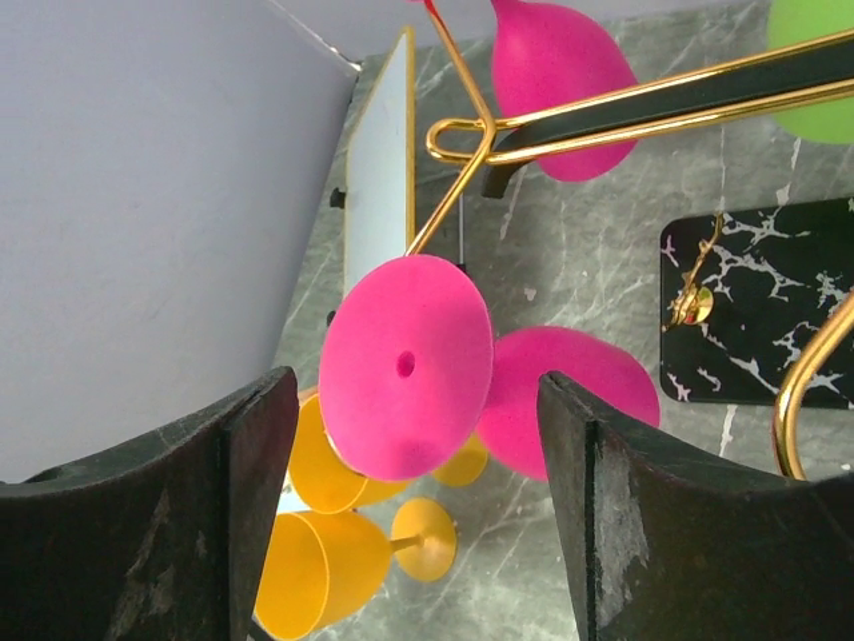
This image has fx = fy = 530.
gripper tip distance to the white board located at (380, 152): 15 inches.
